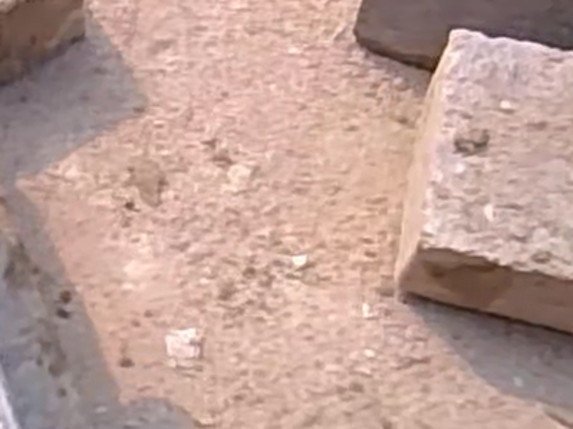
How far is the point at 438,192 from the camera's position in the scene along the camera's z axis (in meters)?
0.45

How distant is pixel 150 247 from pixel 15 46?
11.6 cm

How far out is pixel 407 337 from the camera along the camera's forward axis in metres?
0.49

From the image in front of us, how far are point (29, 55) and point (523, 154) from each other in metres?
0.23

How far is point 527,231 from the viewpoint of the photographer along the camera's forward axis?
452 millimetres

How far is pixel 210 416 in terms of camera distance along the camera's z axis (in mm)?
471

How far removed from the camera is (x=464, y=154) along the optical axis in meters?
0.46

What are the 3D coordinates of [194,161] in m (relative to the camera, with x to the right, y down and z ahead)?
(-0.045, -0.026, 0.517)

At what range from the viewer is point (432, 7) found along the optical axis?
0.52 m

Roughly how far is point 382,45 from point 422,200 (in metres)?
0.13

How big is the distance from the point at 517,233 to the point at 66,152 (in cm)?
21.2

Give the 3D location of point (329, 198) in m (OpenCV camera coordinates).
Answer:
(0.020, -0.008, 0.520)

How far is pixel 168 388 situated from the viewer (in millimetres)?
475

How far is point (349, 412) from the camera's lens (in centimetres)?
47.9

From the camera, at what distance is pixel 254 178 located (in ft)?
1.70

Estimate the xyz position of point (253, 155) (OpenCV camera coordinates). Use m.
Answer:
(-0.017, -0.029, 0.522)
